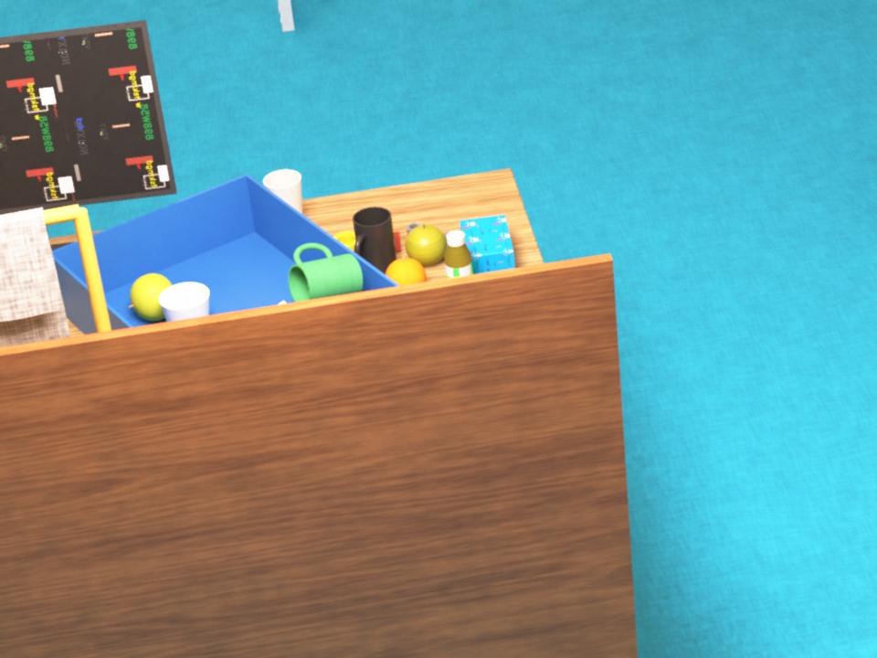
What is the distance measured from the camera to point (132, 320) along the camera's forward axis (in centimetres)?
398.2

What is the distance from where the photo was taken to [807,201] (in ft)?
17.449

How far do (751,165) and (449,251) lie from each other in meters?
1.776

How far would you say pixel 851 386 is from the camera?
469.2cm

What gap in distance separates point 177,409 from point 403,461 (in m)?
0.346

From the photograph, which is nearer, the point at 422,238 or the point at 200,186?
the point at 422,238

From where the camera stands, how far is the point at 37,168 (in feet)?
13.222

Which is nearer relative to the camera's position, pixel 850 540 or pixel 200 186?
pixel 850 540

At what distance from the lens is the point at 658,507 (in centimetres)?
441.8

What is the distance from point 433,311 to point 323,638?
604 millimetres

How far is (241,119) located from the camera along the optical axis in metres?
5.929

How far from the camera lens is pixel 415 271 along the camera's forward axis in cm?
392.8

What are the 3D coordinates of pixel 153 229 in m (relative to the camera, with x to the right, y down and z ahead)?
(-0.503, -0.175, 4.067)

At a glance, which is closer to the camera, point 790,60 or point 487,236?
point 487,236

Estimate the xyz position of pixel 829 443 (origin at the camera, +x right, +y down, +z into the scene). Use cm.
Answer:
(76.8, 22.5, 453.7)

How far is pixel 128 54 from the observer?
3925 mm

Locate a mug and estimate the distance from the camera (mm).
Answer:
(375,237), 3984 mm

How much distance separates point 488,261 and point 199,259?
0.546 m
